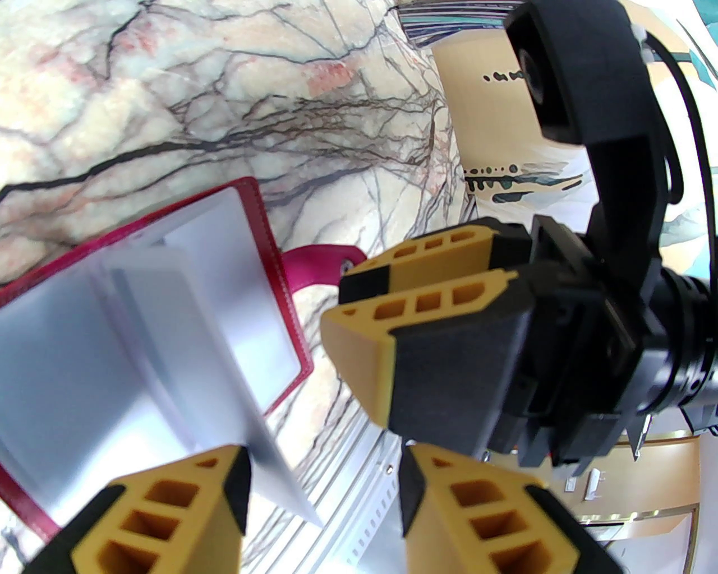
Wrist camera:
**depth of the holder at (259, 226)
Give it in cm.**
Roughly 16.4 centimeters.

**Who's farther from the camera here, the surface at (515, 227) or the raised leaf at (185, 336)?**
I'd go with the surface at (515, 227).

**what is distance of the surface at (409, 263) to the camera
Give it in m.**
Roughly 0.135 meters.

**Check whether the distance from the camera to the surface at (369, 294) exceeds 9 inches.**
No.

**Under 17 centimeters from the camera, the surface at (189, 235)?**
Yes.

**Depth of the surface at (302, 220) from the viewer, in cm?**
Roughly 19.6 centimeters.

